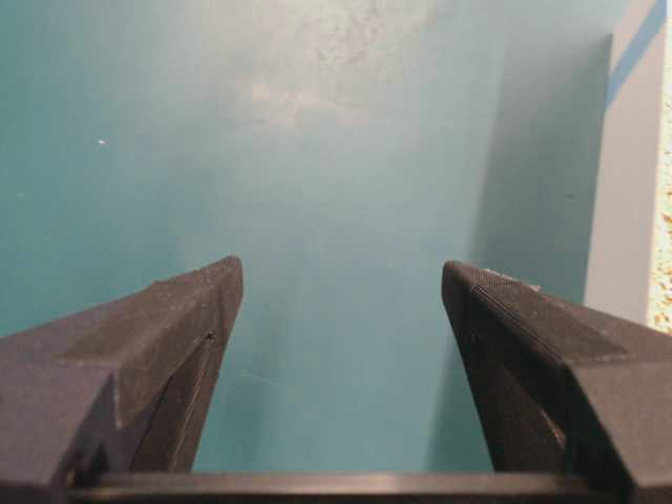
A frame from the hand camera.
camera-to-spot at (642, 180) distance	7.9 inches
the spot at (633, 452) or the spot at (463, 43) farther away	the spot at (463, 43)
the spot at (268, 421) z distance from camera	8.2 inches
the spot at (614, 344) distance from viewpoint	3.5 inches
